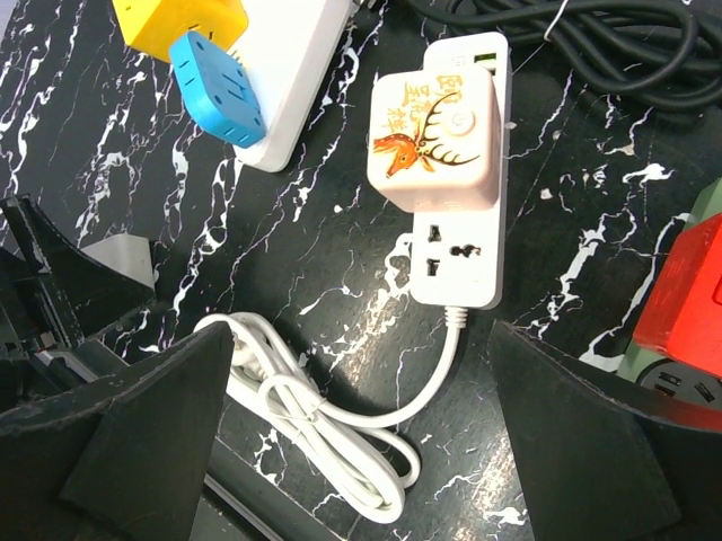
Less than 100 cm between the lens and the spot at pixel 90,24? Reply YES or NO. YES
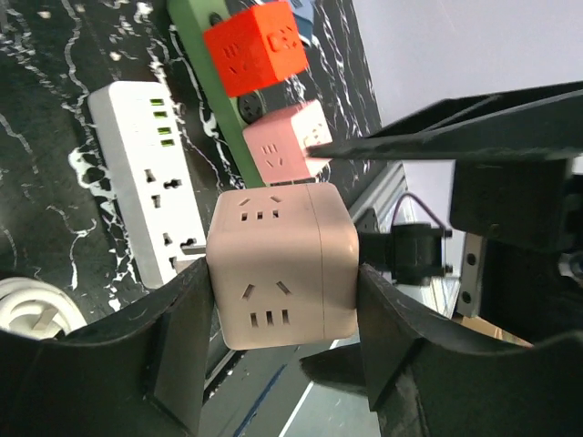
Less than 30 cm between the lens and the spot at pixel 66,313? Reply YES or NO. YES
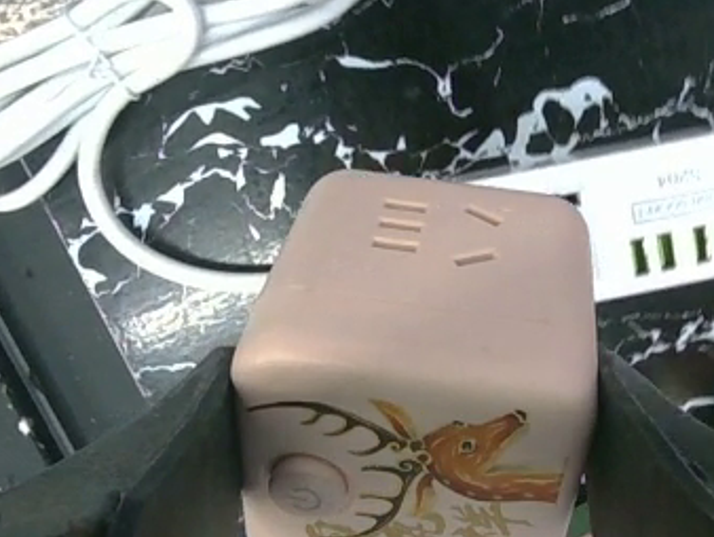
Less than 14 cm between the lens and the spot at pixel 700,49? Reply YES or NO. NO
